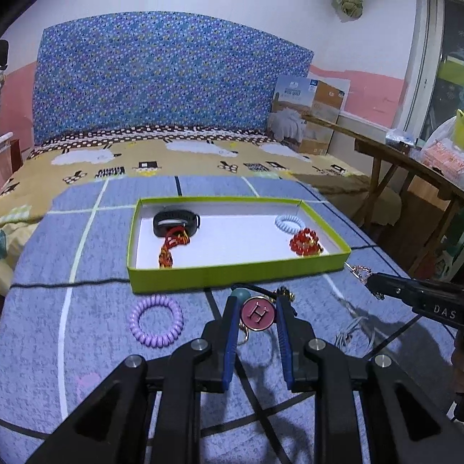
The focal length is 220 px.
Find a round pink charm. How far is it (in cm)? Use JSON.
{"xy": [258, 313], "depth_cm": 11.8}
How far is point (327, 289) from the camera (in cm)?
26.6
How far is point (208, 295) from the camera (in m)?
0.219
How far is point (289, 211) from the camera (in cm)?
39.7
